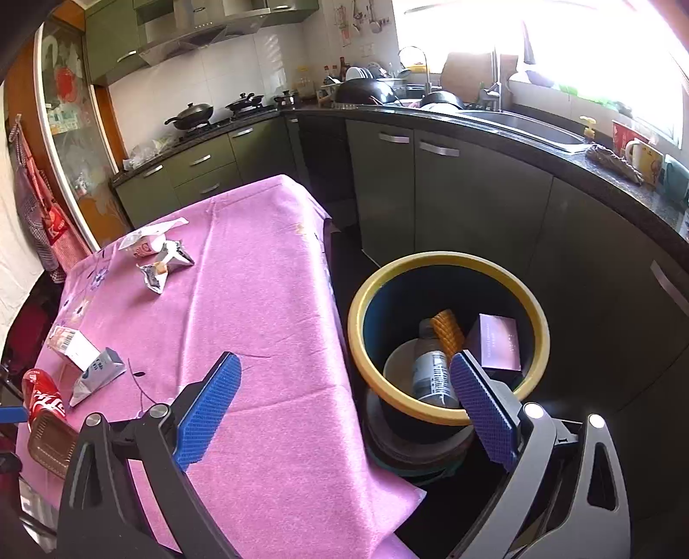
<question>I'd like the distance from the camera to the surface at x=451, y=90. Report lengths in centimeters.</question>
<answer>82.5</answer>
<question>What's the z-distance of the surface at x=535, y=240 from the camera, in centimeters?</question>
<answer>42.1</answer>
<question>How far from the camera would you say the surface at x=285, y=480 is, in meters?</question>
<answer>0.133</answer>
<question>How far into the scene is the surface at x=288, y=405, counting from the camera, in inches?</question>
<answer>6.9</answer>
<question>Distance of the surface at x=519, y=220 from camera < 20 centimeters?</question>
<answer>no</answer>
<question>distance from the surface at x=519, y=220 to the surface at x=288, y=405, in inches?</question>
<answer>20.6</answer>
